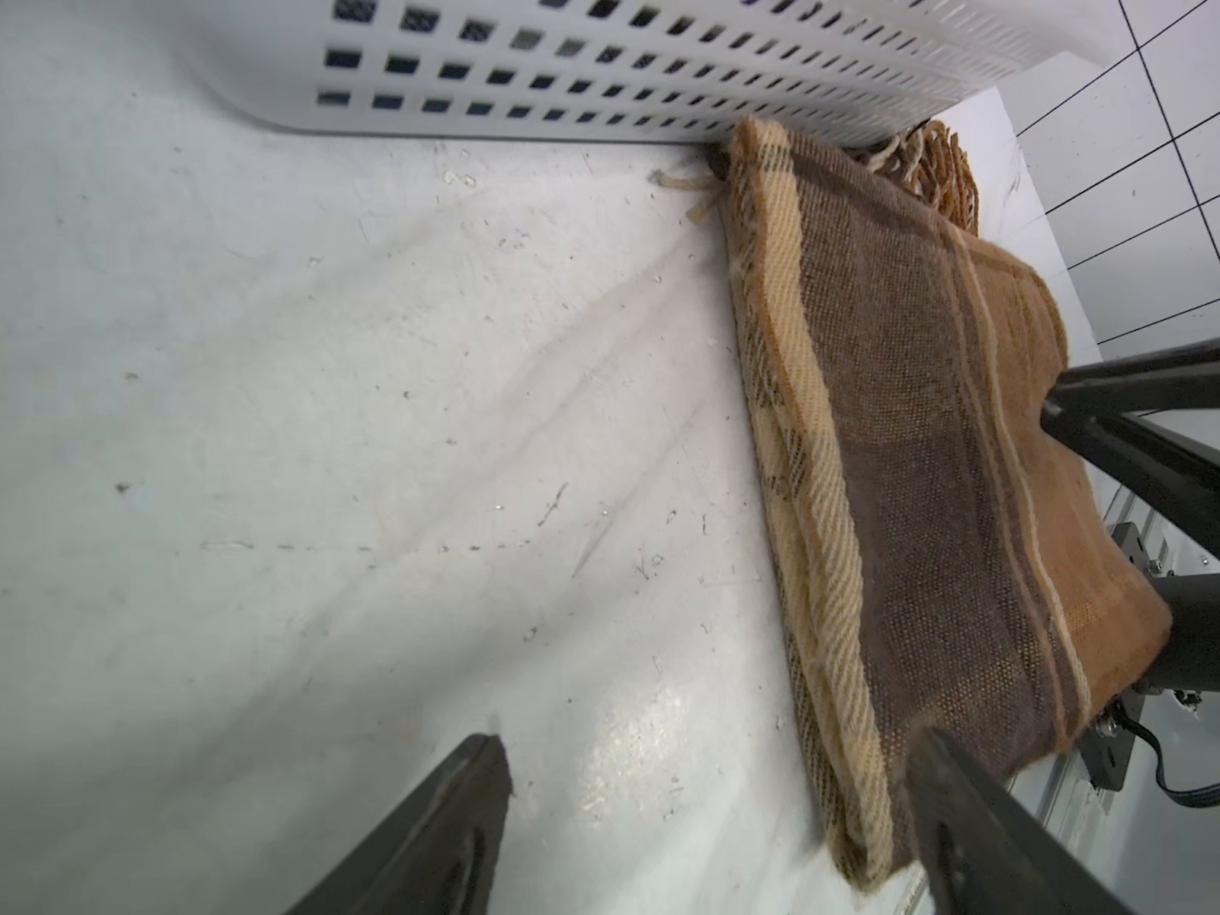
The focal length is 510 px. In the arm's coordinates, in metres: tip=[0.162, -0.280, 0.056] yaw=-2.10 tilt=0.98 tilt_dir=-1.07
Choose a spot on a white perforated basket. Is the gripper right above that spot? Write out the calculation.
White perforated basket: pixel (659, 71)
Going straight down, the gripper lands at: (575, 718)
Gap right in the picture ≈ -0.005 m (as if seen from straight overhead; perspective puts the point's pixel right of the landing spot)
Gap up in the picture ≈ 0.156 m
Picture right, in the arm's axes = (cos(yaw), sin(yaw)) = (cos(-2.10), sin(-2.10)) = (-0.505, -0.863)
Picture up, in the arm's axes = (-sin(yaw), cos(yaw)) = (0.863, -0.505)
Move = gap right × picture right + gap up × picture up = -0.005 × (-0.505, -0.863) + 0.156 × (0.863, -0.505) = (0.137, -0.074) m
New position = tip + move = (0.162, -0.280) + (0.137, -0.074) = (0.299, -0.354) m
Length of the move = √(0.137² + (-0.074)²) = 0.156 m
Lined up (within 0.02 m)? 0.156 ≥ 0.02, so no
